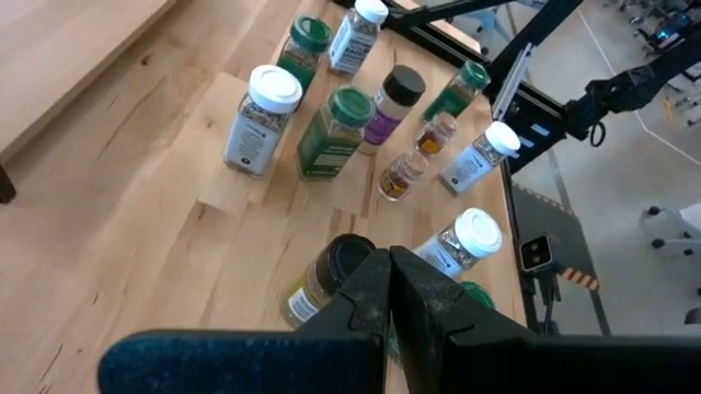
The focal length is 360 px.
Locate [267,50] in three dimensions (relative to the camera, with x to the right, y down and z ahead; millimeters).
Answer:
(-117, -206, 487)

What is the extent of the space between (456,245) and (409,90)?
0.18 metres

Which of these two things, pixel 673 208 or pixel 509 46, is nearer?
pixel 509 46

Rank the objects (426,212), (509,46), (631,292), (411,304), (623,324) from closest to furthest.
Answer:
(411,304) < (426,212) < (509,46) < (623,324) < (631,292)

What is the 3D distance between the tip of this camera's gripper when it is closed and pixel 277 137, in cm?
23.8

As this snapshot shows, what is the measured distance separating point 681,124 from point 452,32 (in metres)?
5.84

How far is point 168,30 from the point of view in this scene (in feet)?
1.39

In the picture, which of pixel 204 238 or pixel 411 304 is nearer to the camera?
pixel 411 304

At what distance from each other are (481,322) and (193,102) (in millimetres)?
401

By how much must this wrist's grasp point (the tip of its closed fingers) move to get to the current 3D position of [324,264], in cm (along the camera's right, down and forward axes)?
(-2.9, 2.5, 13.2)

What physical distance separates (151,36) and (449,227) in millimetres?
395

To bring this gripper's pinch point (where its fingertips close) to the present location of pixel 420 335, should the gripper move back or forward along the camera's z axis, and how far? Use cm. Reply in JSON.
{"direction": "back", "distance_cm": 3.6}

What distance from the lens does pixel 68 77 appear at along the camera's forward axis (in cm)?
28.5

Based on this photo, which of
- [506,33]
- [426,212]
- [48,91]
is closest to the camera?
[48,91]

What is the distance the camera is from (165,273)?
286mm

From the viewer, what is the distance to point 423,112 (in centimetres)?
58.7

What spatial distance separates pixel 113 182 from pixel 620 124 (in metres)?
4.89

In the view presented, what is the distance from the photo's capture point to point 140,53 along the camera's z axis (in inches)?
15.26

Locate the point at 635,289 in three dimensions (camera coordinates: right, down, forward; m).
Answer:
(1.872, 0.591, 2.319)

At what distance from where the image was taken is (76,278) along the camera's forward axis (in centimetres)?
25.7

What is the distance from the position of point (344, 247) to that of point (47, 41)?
0.30 m

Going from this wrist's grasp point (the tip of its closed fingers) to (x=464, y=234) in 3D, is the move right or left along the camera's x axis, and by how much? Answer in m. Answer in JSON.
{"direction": "right", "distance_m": 0.090}

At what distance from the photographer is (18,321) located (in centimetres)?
23.1

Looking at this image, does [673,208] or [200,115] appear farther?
[673,208]

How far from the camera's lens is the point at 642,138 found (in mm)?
4003

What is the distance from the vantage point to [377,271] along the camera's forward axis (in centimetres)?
8.4

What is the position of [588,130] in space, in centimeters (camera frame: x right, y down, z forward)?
(55.0, -16.1, 81.8)
